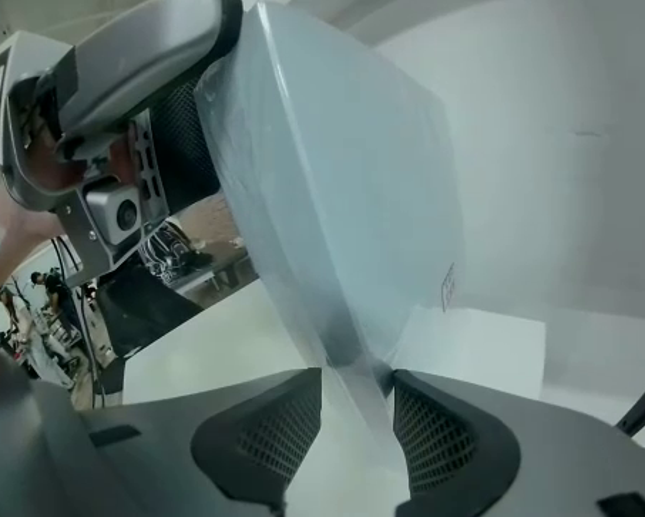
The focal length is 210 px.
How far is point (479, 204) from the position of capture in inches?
15.57

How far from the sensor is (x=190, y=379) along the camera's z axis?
1.283ft

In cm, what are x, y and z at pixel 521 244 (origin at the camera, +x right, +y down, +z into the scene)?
(43.5, -3.5, 35.0)

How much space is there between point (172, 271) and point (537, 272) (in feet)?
5.669

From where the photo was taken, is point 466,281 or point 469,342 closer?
point 469,342

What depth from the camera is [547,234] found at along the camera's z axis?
0.977ft

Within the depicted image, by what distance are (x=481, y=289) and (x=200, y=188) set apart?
61.4 cm

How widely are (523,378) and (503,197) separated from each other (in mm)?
360

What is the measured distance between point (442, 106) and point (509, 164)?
0.627 feet

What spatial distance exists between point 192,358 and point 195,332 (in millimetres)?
119

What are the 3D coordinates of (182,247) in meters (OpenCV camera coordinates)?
(-0.963, -0.080, 1.402)

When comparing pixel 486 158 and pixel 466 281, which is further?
pixel 466 281

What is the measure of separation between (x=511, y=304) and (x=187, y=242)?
1.802 m

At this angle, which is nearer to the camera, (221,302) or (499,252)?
(499,252)

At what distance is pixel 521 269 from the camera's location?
14.48 inches

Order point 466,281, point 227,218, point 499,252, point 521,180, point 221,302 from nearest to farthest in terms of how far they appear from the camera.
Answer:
point 521,180, point 499,252, point 466,281, point 221,302, point 227,218

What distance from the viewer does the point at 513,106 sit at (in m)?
0.257

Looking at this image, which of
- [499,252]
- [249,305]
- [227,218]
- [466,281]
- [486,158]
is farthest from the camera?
[227,218]

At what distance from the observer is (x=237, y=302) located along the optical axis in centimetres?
66.2

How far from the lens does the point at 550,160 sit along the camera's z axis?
0.804ft

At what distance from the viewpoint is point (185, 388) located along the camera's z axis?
1.213ft

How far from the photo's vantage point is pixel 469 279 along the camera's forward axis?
48.6cm

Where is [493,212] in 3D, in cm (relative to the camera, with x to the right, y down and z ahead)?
(37.3, -10.5, 37.7)
